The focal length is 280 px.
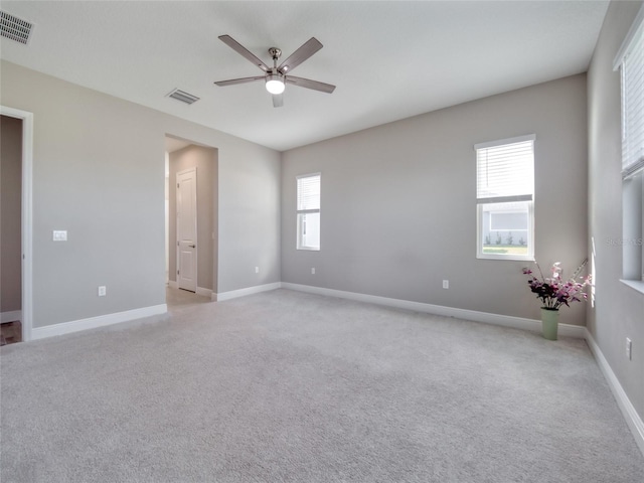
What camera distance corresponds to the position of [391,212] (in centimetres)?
454

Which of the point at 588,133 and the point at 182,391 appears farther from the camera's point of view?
the point at 588,133

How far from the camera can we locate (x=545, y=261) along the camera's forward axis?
3.30m

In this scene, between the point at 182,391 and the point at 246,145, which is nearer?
the point at 182,391

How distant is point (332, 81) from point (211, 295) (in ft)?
13.0

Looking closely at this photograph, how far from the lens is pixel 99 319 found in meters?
3.53

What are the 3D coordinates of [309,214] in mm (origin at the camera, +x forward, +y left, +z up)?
(5734, 258, 546)

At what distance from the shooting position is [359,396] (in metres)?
2.01

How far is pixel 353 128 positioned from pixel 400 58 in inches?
77.3

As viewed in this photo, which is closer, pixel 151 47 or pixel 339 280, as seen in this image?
pixel 151 47

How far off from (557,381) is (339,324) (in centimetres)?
218

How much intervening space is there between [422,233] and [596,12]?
271cm

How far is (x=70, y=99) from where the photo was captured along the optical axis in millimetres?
3322

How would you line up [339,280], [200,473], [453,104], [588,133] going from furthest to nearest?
[339,280] → [453,104] → [588,133] → [200,473]

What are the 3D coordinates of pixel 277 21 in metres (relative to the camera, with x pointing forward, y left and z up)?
(2.35, 0.38, 1.85)

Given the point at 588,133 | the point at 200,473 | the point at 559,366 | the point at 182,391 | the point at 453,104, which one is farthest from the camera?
the point at 453,104

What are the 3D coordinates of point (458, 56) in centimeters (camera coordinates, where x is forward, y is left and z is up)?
(281, -137, 185)

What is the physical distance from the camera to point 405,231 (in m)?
4.39

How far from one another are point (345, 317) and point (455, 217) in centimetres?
208

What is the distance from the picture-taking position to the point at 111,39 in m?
2.58

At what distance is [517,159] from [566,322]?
2002 millimetres

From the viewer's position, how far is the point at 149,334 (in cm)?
325

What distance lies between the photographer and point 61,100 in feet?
10.7
